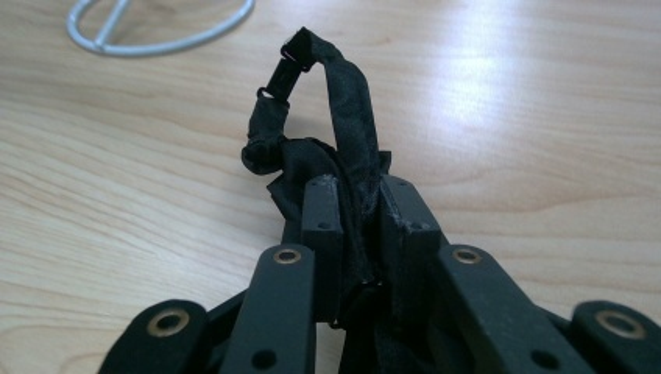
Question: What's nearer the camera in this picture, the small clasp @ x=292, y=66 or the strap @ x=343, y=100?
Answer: The strap.

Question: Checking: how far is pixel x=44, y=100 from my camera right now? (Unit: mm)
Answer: It's 196 mm away.

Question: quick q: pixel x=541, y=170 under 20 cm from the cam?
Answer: Yep

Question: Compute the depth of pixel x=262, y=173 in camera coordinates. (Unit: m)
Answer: 0.146 m from the camera.

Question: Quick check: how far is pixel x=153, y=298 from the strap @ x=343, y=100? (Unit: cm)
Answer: The distance is about 9.9 cm.

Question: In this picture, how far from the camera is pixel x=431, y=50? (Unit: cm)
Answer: It's roughly 21.6 cm from the lens.

